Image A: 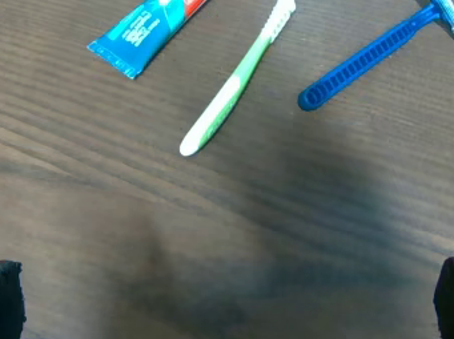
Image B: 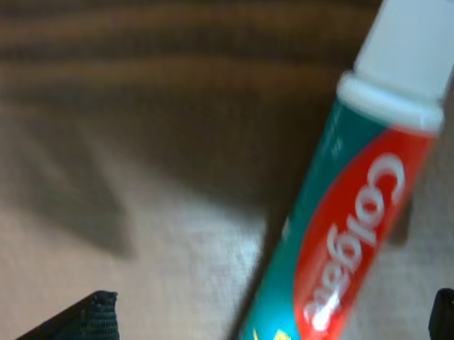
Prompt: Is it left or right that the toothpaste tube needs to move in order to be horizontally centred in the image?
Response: Left.

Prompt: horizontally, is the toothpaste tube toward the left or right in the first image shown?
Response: Left.

